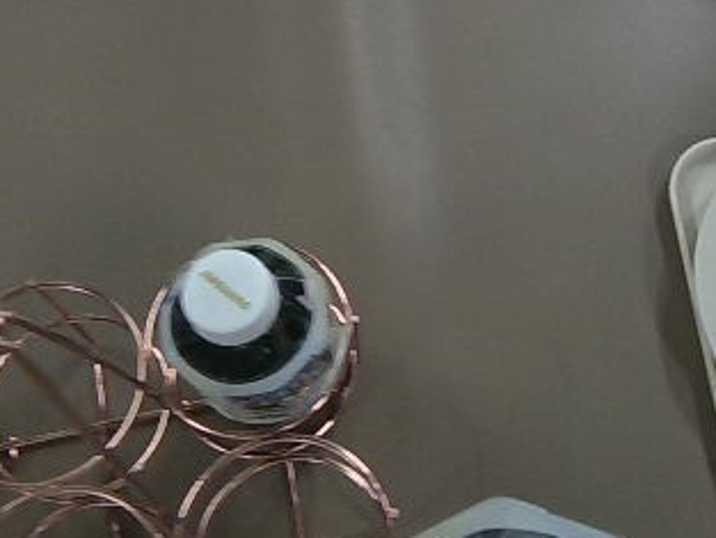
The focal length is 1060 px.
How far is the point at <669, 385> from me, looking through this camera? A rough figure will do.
I'd say 56 centimetres.

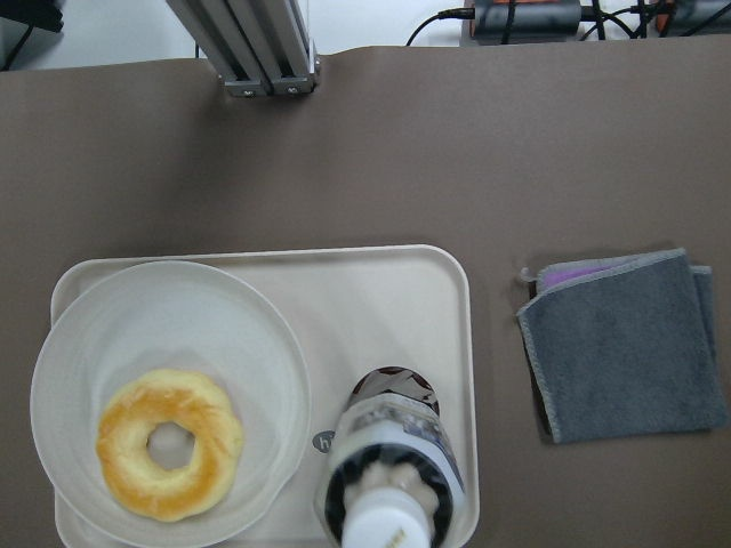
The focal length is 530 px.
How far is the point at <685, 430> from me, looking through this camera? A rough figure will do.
I'd say 38 centimetres.

